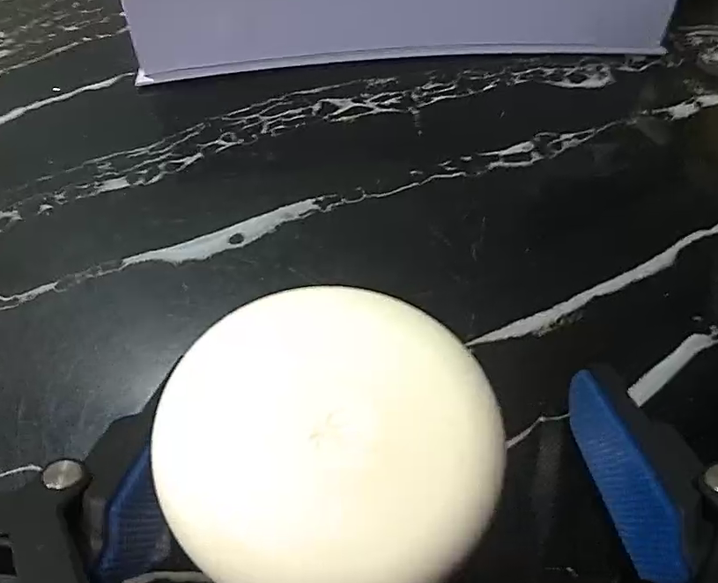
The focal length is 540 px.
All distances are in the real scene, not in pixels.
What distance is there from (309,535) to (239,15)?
16.4cm

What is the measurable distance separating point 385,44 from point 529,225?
0.09 meters

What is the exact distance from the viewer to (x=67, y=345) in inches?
5.26

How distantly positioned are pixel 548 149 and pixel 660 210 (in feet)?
0.14

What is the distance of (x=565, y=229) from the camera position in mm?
150

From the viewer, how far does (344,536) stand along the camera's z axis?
0.07m

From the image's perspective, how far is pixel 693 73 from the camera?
191mm

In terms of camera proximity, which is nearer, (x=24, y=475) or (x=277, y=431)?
(x=277, y=431)

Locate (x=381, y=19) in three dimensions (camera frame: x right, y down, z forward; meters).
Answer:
(0.007, -0.096, 0.175)

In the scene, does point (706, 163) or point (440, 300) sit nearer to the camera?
point (440, 300)

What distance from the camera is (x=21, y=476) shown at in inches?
4.49

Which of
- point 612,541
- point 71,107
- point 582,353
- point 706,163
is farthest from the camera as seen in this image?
point 71,107

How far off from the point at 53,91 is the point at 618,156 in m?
0.22

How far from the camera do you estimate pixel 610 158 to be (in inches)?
6.46

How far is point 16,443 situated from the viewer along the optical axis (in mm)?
118

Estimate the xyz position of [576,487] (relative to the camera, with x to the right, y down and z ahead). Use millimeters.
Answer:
(49, 47, 113)

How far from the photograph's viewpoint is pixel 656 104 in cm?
18.0

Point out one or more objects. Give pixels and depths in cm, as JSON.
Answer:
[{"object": "cream round jar", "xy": [326, 458], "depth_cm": 8.0}, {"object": "black marble table", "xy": [255, 172], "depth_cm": 16.3}]
